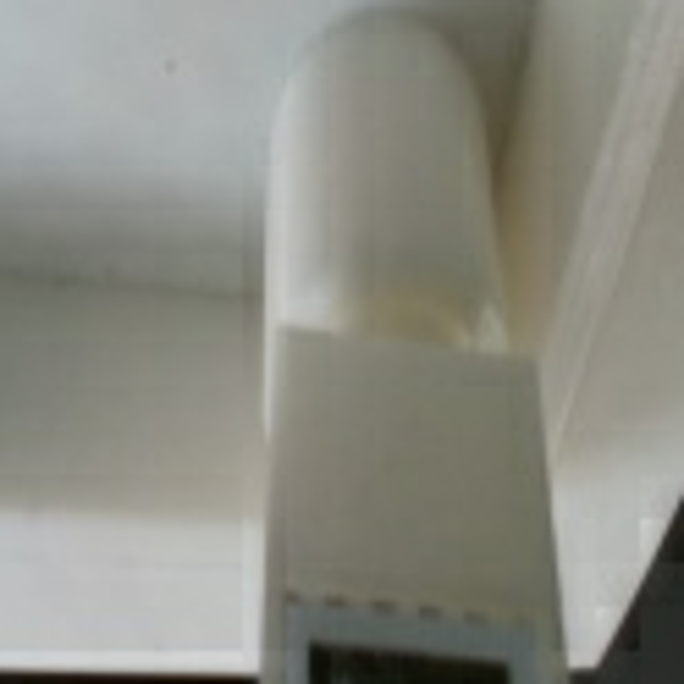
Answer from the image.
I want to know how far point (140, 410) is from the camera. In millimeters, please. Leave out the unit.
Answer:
128
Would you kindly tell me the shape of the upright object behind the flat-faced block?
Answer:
It is roughly cylindrical, with a rounded outline at the top.
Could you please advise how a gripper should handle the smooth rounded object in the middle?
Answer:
Grip its sides gently and evenly.
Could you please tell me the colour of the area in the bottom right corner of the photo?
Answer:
Very dark, nearly black.
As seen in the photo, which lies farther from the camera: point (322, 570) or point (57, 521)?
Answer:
point (57, 521)
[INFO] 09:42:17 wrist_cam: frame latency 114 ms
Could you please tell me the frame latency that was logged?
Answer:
114 ms
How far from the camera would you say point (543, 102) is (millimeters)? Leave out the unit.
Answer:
113
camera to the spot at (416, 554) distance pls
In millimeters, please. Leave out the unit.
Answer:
87
